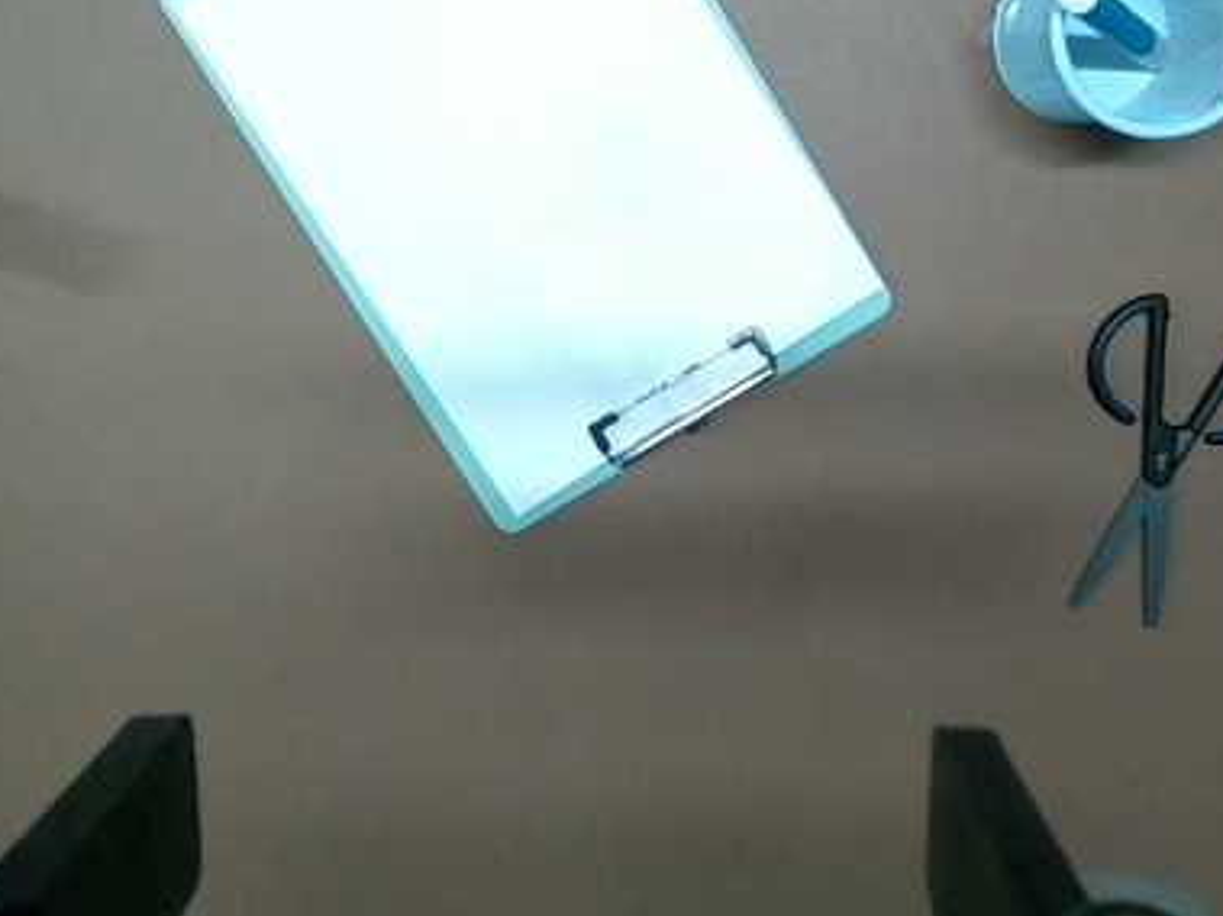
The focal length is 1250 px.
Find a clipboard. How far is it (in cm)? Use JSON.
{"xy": [472, 53], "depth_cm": 58.5}
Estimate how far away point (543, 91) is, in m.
0.586
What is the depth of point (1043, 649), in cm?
61.7
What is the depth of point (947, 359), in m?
0.600
